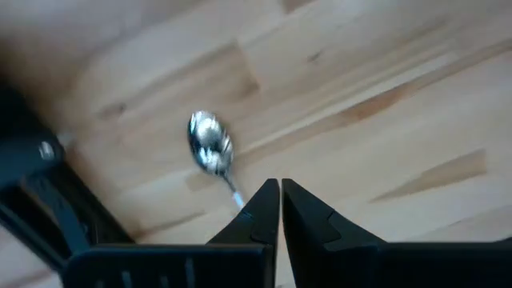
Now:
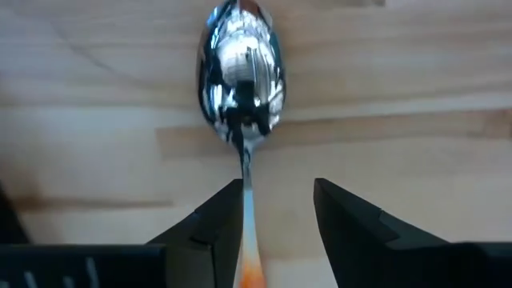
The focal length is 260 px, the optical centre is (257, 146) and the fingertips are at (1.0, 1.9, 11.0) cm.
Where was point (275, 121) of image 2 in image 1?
[232, 157]
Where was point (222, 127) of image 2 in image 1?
[211, 168]
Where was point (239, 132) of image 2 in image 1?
[220, 167]
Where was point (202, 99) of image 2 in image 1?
[197, 157]
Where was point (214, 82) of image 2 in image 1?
[198, 147]
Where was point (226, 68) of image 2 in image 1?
[201, 139]
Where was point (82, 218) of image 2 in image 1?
[163, 233]
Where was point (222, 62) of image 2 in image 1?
[199, 137]
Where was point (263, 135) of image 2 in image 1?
[229, 165]
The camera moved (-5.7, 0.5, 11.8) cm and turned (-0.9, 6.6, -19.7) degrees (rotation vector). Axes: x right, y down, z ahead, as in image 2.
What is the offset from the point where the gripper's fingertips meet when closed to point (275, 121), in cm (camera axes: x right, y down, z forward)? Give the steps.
Same point in image 1: (232, 157)
Lens distortion: small
Without the rotation = (232, 157) rotated by (0.9, -6.6, 19.7) degrees = (200, 139)
Disparity in x = 200 - 275 = -75 px
Pixels from centre = 200 - 257 = -57 px
Depth = (focal length * move right - pixels from centre * move ahead) / disparity = (260 * (-5.7) - (-57) * 11.8) / (-75) = (-1482 - (-672.6)) / (-75) = -809.4 / (-75) = 10.8 cm
Right of the camera = (x - centre x) * depth / focal length = (275 - 257) * 10.8 / 260 = 0.7 cm
Down from the camera = (y - centre y) * depth / focal length = (121 - 146) * 10.8 / 260 = -1.0 cm
Offset = (right, down, depth) - fingertips = (0.7, -1.0, 10.8) - (1.0, 1.9, 11.0) = (-0.3, -2.9, -0.2) cm
Would closing now pinch that exact spot? no
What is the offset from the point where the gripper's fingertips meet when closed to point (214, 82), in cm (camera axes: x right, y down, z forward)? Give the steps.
Same point in image 1: (198, 147)
Lens distortion: small
Without the rotation = (198, 147) rotated by (0.9, -6.6, 19.7) degrees = (170, 117)
Disparity in x = 170 - 214 = -44 px
Pixels from centre = 170 - 257 = -87 px
Depth = (focal length * move right - pixels from centre * move ahead) / disparity = (260 * (-5.7) - (-87) * 11.8) / (-44) = (-1482 - (-1026.6)) / (-44) = -455.4 / (-44) = 10.3 cm
Right of the camera = (x - centre x) * depth / focal length = (214 - 257) * 10.3 / 260 = -1.7 cm
Down from the camera = (y - centre y) * depth / focal length = (82 - 146) * 10.3 / 260 = -2.5 cm
Offset = (right, down, depth) - fingertips = (-1.7, -2.5, 10.3) - (1.0, 1.9, 11.0) = (-2.7, -4.4, -0.7) cm
Would closing now pinch that exact spot? no
